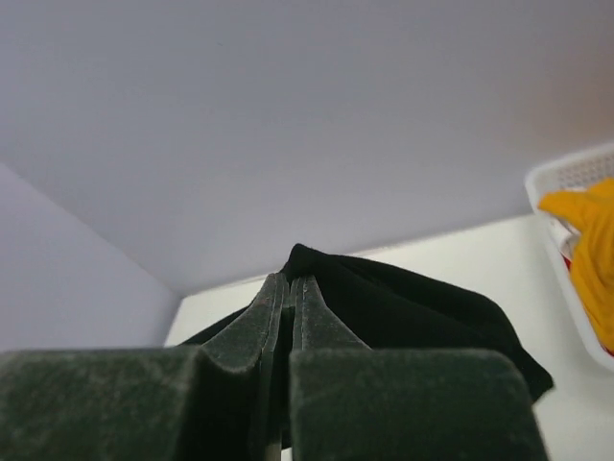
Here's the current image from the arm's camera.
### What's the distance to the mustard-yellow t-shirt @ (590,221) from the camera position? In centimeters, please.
47.1 centimeters

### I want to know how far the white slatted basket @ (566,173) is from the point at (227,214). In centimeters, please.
62.3 centimeters

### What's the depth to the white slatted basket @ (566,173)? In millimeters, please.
582 millimeters

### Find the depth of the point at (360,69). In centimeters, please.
54.3 centimeters

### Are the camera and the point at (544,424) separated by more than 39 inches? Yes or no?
no

